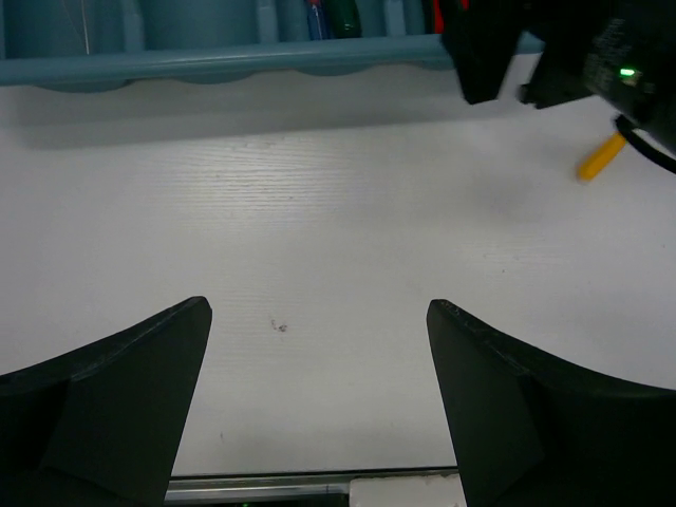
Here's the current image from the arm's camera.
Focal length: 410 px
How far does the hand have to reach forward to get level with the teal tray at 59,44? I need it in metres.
0.309 m
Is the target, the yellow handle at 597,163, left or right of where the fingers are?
Right
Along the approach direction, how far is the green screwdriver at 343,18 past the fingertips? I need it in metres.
0.356 m
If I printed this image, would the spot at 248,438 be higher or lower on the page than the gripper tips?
Lower
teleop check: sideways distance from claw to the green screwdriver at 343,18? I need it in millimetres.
Right by 13 mm
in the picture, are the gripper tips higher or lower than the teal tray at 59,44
Lower
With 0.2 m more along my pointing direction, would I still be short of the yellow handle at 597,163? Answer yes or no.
Yes
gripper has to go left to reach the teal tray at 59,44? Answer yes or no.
Yes
